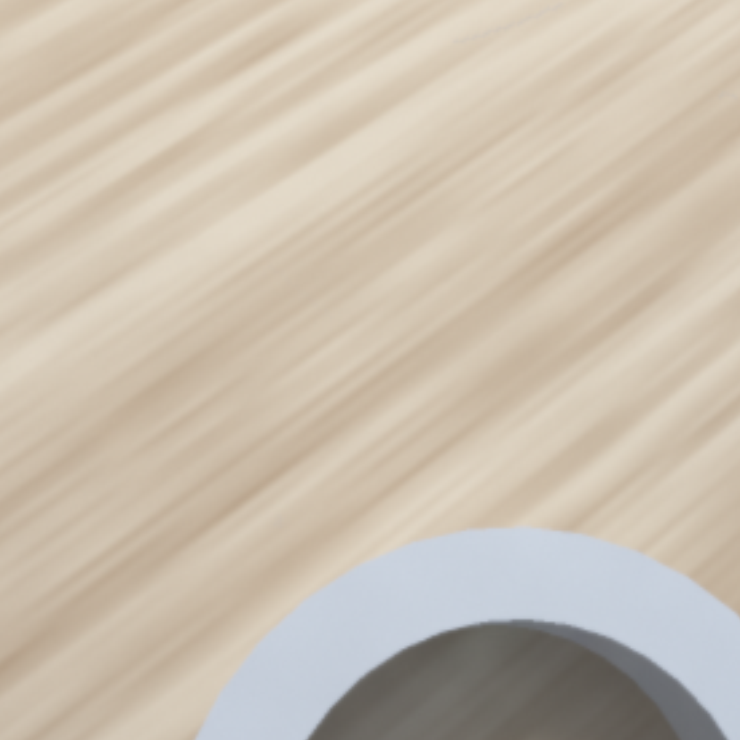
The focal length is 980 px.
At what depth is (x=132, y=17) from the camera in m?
0.199

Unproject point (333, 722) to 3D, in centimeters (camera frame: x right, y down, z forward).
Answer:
(-0.6, 6.0, 16.3)

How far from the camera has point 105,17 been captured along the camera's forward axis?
199 mm

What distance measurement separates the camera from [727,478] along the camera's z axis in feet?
0.586

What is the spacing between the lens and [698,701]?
143 mm

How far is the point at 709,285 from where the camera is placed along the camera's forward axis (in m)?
0.190

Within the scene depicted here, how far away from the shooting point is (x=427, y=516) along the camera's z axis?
0.570 ft

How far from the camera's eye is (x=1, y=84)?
0.635 ft

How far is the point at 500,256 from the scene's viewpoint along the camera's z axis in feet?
0.620

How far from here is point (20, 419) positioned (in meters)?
0.175
